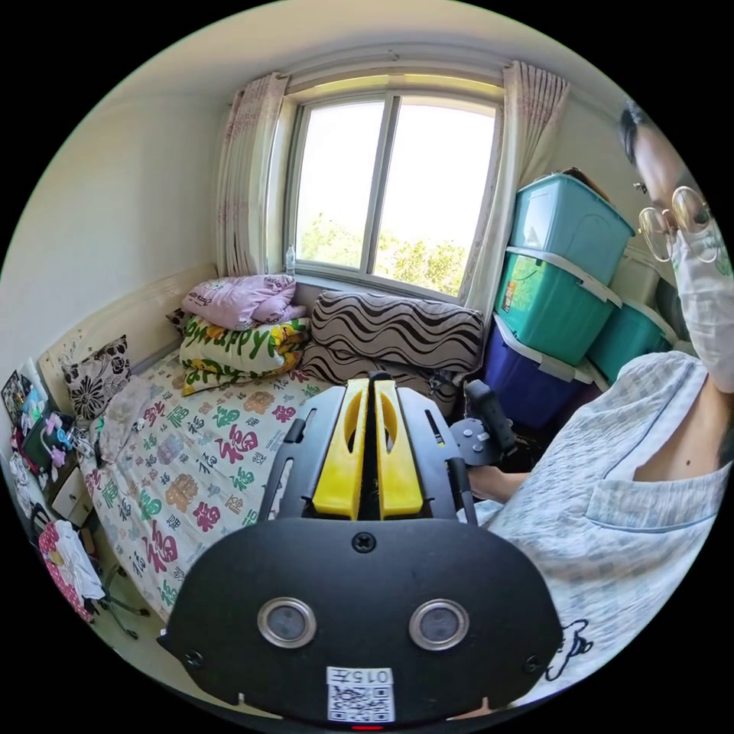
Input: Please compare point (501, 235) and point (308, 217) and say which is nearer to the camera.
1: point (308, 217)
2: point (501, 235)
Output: 2
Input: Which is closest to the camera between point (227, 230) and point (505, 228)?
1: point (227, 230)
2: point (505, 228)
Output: 2
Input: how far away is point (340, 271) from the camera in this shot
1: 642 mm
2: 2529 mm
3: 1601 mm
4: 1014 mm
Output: 3
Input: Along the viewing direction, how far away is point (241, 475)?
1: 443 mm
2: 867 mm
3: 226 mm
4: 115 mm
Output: 2
